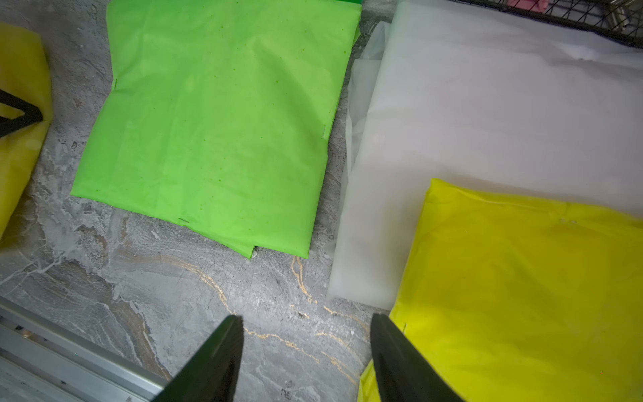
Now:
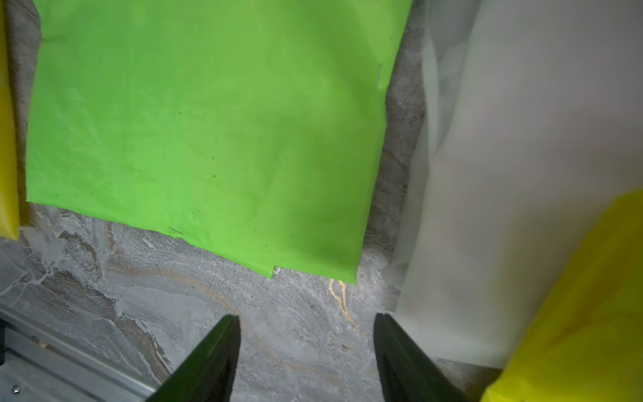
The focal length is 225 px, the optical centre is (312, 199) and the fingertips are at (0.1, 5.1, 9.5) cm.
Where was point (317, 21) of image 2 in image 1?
[289, 100]
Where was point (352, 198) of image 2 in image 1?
[307, 199]
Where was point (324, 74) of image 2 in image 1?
[292, 126]
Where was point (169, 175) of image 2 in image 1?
[188, 179]
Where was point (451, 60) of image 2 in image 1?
[359, 125]
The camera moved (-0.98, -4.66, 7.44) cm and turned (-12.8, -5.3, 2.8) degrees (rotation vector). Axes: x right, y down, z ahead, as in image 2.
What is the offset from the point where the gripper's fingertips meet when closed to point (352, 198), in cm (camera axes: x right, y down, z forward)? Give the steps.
Match in image 1: (307, 199)
Lens distortion: small
With the camera's turn undone = (307, 199) rotated by (12.8, 5.3, -2.8) degrees = (327, 148)
Parallax in y = 148 − 198 = -50 px
Pixels from centre = 148 − 199 = -51 px
Depth = (focal length × move down − pixels from centre × move ahead) ÷ parallax = (225 × (-4.66) − (-51) × 7.44) ÷ (-50) = (-1048.5 − (-379.44)) ÷ (-50) = -669.06 ÷ (-50) = 13.4 cm
Right of the camera = (x − centre x) × depth ÷ focal length = (352 − 312) × 13.4 ÷ 225 = 2.4 cm
Down from the camera = (y − centre y) × depth ÷ focal length = (198 − 199) × 13.4 ÷ 225 = -0.1 cm
Offset = (right, down, depth) − fingertips = (2.4, -0.1, 13.4) − (0.1, 5.1, 9.5) = (2.3, -5.2, 3.9) cm
Between the fingers? no
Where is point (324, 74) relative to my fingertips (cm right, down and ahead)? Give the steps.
Match in image 1: (292, 126)
Lens distortion: small
With the camera's turn undone = (292, 126) rotated by (12.8, 5.3, -2.8) degrees = (307, 66)
Parallax in x = 307 − 324 = -17 px
Pixels from centre = 307 − 312 = -5 px
Depth = (focal length × move right − pixels from centre × move ahead) ÷ parallax = (225 × (-0.98) − (-5) × 7.44) ÷ (-17) = (-220.5 − (-37.2)) ÷ (-17) = -183.3 ÷ (-17) = 10.8 cm
Right of the camera ≈ 0.6 cm
Down from the camera ≈ -5.6 cm
Offset = (right, down, depth) − fingertips = (0.6, -5.6, 10.8) − (0.1, 5.1, 9.5) = (0.5, -10.7, 1.3) cm
Between the fingers? no
